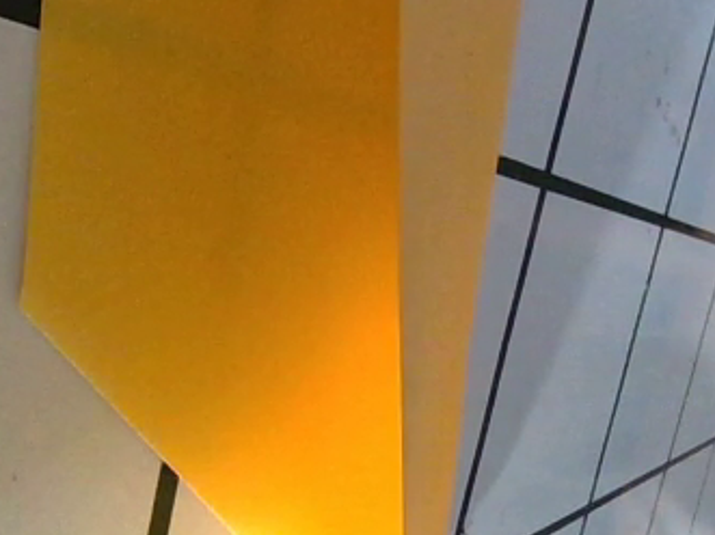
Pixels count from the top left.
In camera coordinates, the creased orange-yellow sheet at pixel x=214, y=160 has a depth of 4.3 in.
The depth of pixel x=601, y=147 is 8.6 in.
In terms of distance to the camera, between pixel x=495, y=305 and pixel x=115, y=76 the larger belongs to pixel x=495, y=305.
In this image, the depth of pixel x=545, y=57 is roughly 7.1 in.
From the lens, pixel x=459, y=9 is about 5.9 in away.
